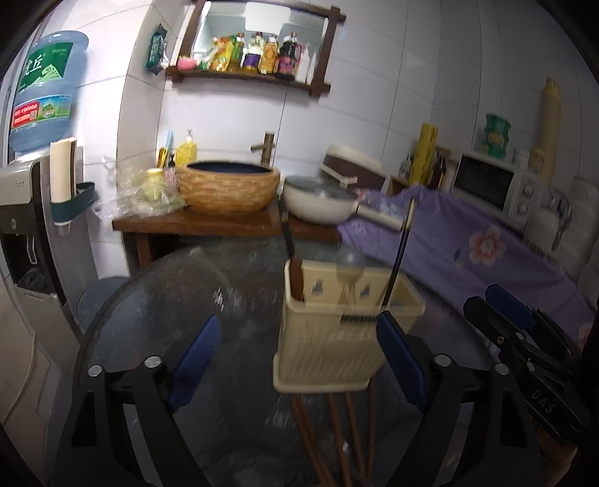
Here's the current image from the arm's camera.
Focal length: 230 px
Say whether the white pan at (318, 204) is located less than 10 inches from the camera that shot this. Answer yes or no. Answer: no
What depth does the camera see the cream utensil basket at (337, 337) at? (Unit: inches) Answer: 8.2 inches
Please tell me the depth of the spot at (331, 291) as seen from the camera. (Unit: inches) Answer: 10.3 inches
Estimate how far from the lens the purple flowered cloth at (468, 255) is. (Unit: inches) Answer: 27.4 inches
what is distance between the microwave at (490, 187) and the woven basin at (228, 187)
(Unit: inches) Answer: 40.7 inches
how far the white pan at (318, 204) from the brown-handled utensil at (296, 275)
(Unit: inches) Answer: 21.8 inches
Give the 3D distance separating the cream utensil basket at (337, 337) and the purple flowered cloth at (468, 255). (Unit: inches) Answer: 30.7 inches
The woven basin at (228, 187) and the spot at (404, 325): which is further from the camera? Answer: the woven basin at (228, 187)
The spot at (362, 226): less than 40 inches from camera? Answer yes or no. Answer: yes
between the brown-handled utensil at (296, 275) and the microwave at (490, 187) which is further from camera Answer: the microwave
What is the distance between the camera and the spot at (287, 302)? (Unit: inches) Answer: 7.4 inches
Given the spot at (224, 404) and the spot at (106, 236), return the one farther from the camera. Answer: the spot at (106, 236)
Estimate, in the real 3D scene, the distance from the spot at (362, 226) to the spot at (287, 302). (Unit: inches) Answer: 26.9 inches
